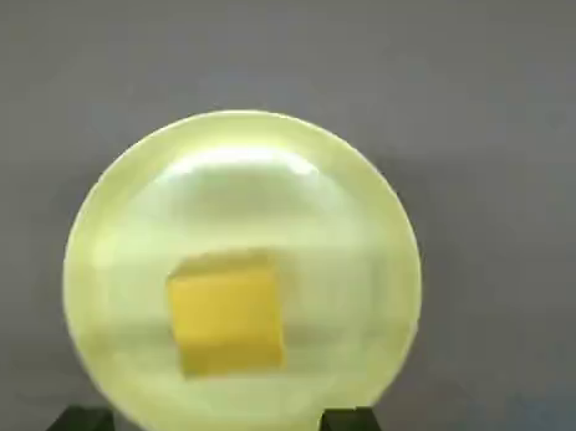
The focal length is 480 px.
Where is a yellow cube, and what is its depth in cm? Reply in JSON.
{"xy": [225, 313], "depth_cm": 22.1}
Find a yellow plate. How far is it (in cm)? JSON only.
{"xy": [347, 250], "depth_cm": 25.7}
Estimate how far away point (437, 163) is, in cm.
25.4
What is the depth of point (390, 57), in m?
0.243
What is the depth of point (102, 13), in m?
0.239
